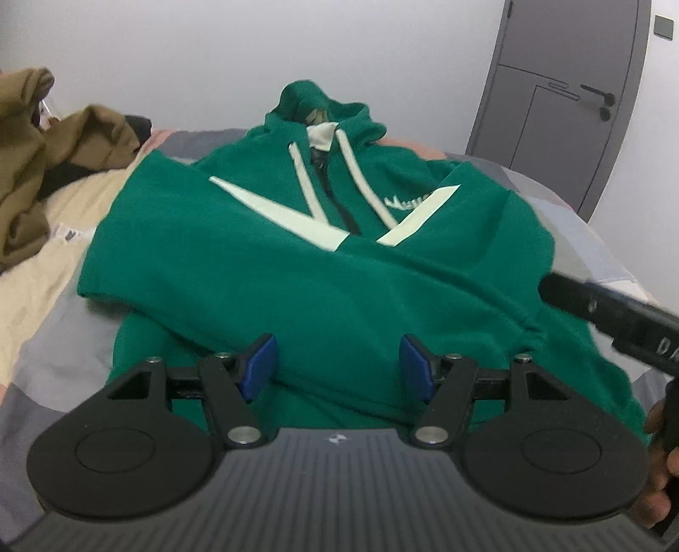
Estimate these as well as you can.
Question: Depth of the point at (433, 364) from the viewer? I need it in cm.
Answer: Depth: 10.7 cm.

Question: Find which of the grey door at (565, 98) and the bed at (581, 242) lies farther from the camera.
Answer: It's the grey door.

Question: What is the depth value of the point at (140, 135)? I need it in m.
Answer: I'd estimate 0.470 m.

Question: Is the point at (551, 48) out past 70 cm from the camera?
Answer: yes

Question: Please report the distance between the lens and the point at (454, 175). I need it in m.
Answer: The point at (454, 175) sits about 0.424 m away.

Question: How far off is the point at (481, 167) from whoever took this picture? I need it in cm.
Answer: The depth is 60.4 cm.

